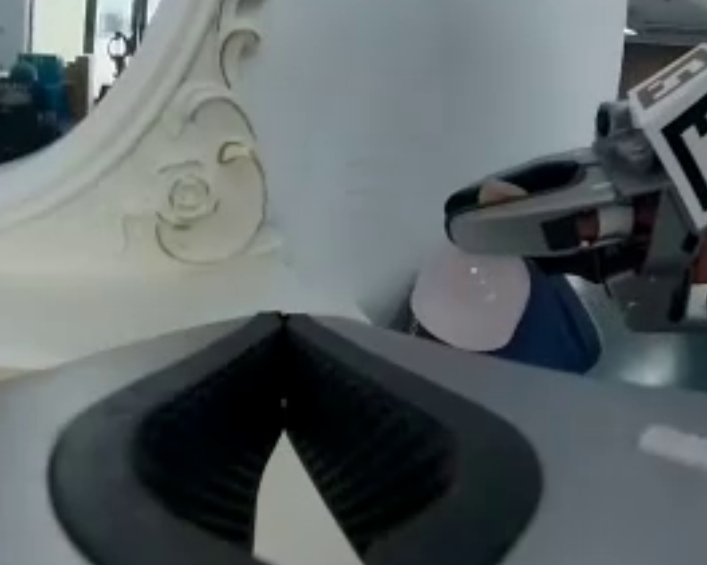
Seen from the camera, the surface at (4, 105) lies at a depth of 26.2 cm.
The camera sees the surface at (266, 212) at a depth of 45.5 cm.
From the camera's viewpoint, the closer of the surface at (400, 119) and the surface at (234, 52) is the surface at (234, 52).
